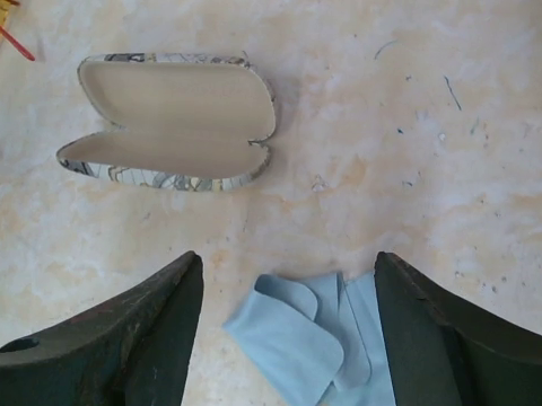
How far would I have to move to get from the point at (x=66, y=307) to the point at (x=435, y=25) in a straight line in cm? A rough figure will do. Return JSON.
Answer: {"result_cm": 34}
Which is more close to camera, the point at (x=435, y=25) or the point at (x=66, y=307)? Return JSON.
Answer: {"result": "point at (x=435, y=25)"}
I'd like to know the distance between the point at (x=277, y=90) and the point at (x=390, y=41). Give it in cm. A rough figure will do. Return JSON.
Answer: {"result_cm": 8}
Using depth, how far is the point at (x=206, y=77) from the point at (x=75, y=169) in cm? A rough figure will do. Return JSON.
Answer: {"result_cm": 11}
